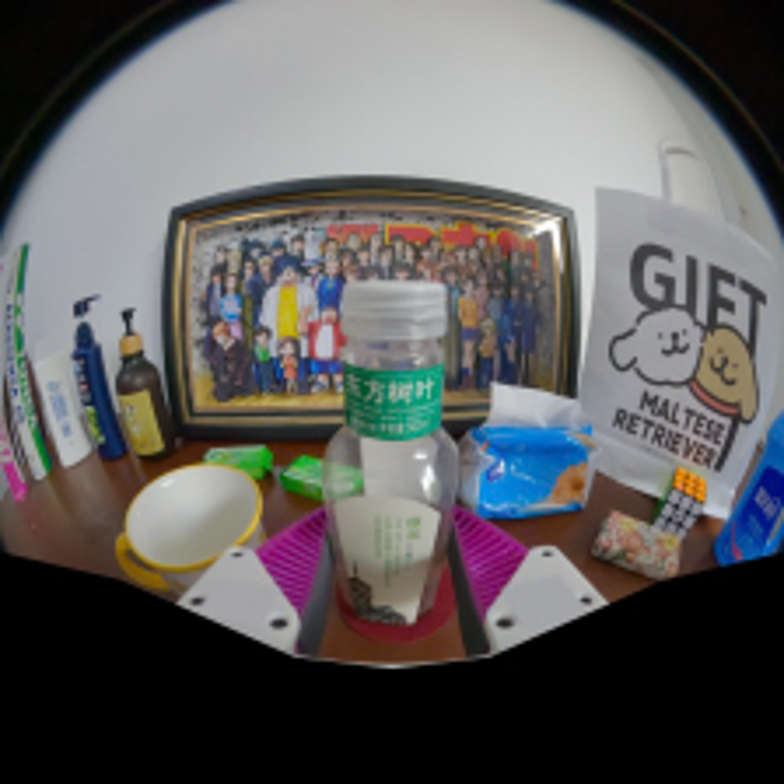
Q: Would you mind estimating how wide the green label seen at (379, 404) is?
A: 32 mm.
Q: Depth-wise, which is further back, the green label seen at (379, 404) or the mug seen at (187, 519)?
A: The mug.
